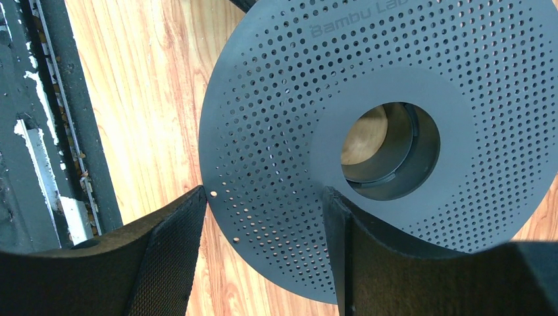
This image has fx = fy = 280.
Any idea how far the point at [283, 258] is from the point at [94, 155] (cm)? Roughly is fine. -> 16
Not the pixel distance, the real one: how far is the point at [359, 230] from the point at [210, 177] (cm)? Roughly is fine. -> 8
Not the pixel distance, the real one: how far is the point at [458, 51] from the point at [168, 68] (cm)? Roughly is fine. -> 17
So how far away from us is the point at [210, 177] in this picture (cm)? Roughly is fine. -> 14
